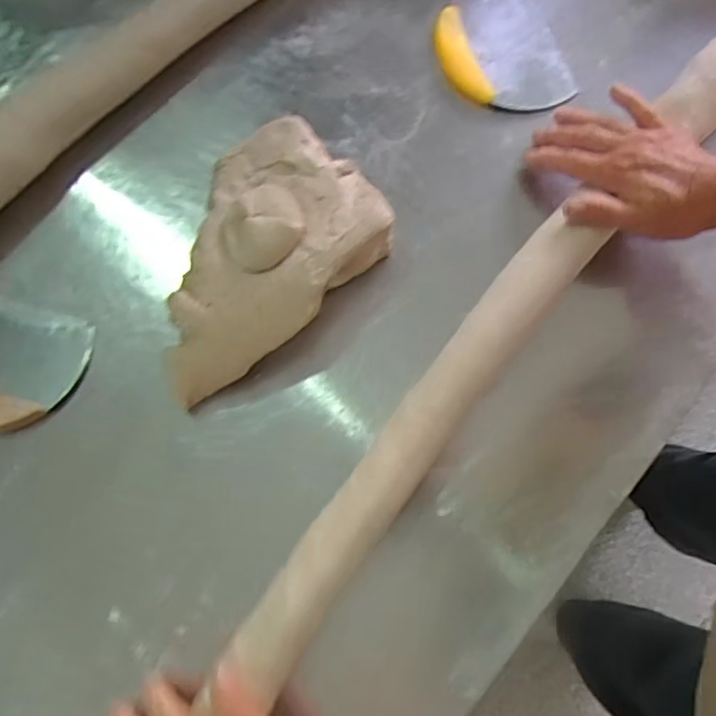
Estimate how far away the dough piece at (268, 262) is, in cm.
49.3
